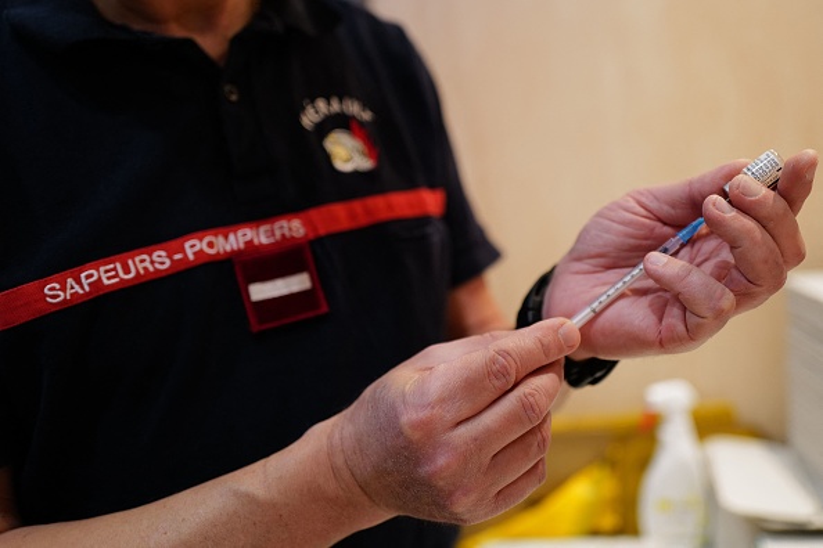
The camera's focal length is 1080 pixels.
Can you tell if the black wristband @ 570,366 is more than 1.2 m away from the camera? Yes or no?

no

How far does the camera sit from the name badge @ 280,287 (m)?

That's 0.643 m.

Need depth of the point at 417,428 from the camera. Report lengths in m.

It's roughly 0.531 m from the lens.

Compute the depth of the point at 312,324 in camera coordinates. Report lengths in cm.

Looks like 65.2 cm.

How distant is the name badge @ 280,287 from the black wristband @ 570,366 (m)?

Best guess: 0.179 m.

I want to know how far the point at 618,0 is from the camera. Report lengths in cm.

76.3 cm or so.

